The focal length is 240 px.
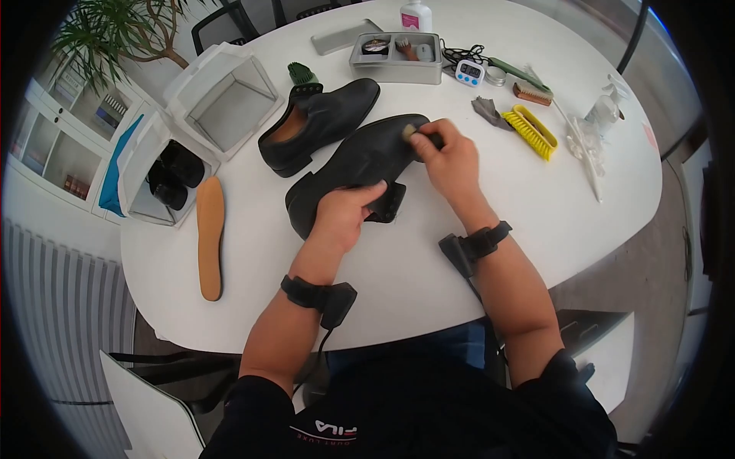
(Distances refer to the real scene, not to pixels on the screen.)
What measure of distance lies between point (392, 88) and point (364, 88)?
66mm

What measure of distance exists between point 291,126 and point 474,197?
1.144 ft

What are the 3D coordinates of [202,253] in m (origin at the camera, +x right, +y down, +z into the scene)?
(-0.353, 0.072, 0.437)

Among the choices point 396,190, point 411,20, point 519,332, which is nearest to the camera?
point 519,332

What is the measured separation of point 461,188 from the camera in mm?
286

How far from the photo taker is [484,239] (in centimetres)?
28.3

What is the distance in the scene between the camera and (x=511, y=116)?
1.252 feet

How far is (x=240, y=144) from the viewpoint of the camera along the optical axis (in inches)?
19.79

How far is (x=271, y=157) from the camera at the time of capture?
1.382 ft

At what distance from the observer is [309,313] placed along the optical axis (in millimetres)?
307

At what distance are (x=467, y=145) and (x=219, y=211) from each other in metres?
0.496

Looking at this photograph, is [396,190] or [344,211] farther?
[396,190]

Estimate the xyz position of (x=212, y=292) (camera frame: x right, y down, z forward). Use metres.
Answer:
(-0.309, 0.148, 0.405)

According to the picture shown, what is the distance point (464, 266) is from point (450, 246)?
0.038 meters

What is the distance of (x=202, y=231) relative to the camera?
0.456 meters

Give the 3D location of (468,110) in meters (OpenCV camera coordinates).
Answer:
(0.230, -0.237, 0.424)

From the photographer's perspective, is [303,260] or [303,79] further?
[303,79]

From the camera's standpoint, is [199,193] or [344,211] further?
[199,193]

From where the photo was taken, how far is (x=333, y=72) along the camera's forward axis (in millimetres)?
529

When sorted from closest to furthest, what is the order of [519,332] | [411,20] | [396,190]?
[519,332]
[396,190]
[411,20]

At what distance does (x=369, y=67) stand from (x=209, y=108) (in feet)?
1.816

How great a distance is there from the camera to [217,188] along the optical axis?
466 mm

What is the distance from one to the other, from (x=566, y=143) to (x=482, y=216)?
34.9cm
